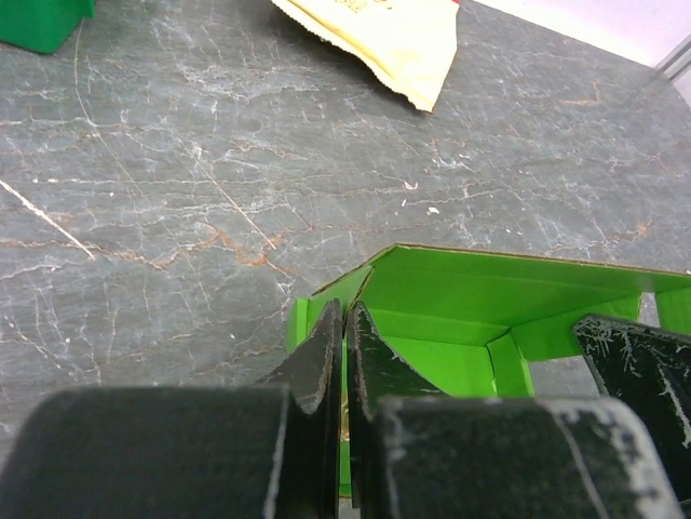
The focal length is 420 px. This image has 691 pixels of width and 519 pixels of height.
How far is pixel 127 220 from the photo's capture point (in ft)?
0.71

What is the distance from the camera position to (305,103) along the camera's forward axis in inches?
12.22

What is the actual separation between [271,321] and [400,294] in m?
0.07

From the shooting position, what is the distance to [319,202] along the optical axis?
0.877 ft

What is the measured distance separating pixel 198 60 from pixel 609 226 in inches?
14.25

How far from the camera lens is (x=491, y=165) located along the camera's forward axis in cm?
35.5

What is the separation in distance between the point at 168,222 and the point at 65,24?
0.469 ft

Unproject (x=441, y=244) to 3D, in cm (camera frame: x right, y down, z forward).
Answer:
(6.0, -1.1, 28.7)

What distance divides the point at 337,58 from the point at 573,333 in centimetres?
28.5

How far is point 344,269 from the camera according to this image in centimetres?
24.9

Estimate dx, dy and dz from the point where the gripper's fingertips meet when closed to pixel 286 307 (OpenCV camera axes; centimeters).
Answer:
(-3.2, 0.5, 7.4)

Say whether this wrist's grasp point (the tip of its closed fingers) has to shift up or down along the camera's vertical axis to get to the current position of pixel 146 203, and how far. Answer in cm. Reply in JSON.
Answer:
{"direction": "up", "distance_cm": 5.0}

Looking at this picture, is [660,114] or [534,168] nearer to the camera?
[534,168]

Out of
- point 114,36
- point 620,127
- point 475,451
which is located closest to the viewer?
point 475,451

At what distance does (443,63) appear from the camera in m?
0.35

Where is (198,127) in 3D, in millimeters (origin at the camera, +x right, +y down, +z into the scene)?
(-97, -84, 264)

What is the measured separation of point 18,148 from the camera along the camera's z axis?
0.21m

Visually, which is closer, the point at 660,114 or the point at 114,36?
the point at 114,36

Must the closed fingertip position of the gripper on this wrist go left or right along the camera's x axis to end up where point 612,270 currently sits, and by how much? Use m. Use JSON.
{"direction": "right", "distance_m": 0.098}

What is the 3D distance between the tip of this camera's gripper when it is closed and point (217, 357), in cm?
8.2

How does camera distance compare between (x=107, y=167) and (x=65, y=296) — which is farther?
(x=107, y=167)

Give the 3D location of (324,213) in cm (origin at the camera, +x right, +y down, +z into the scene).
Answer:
(-1.7, -2.9, 26.4)

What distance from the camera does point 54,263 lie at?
0.19m

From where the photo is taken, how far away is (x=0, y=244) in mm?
189

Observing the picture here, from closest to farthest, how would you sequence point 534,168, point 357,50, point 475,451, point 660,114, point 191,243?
point 475,451 → point 191,243 → point 357,50 → point 534,168 → point 660,114

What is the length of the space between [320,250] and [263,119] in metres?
0.11

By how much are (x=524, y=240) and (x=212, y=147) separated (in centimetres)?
23.1
